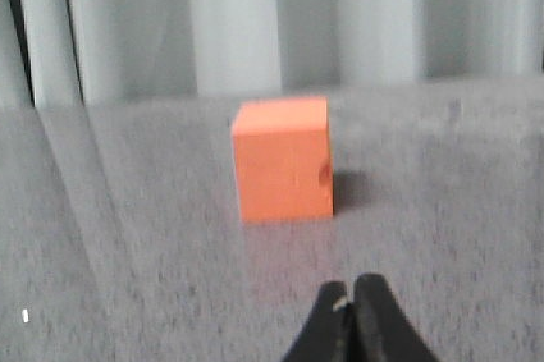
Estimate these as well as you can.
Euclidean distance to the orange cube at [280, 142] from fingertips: 11 inches
